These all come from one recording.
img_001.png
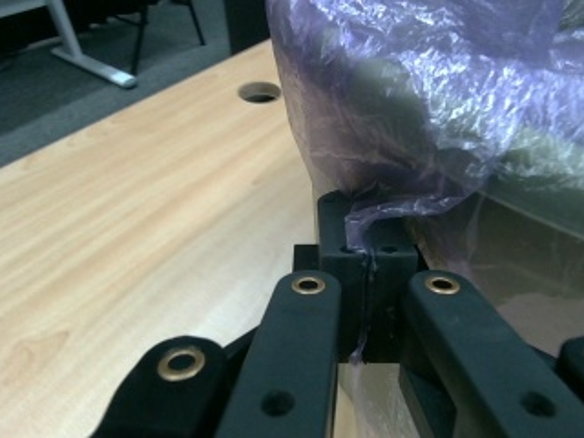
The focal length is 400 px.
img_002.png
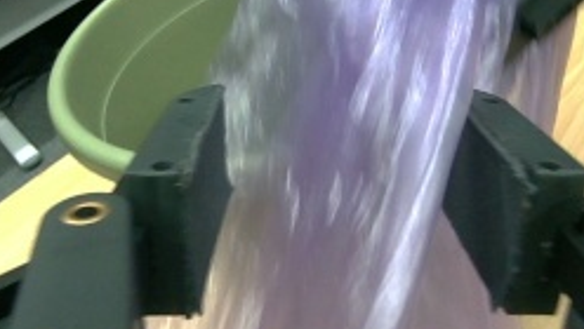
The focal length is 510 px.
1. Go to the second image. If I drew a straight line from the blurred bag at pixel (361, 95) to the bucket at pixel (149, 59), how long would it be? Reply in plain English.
0.7 feet
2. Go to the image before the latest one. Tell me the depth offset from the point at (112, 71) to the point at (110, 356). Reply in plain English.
Something like -4.8 feet.
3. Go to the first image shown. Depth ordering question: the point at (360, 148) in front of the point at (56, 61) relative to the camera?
yes
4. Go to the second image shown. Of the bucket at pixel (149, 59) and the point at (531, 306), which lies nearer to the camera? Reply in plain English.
Closer: the point at (531, 306)
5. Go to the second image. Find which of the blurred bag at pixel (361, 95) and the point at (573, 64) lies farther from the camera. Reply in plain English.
The point at (573, 64), by depth.
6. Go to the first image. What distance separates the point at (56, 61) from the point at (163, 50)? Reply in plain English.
The distance is about 1.5 feet.
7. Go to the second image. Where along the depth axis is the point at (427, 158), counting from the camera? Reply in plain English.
The depth is 0.3 feet.
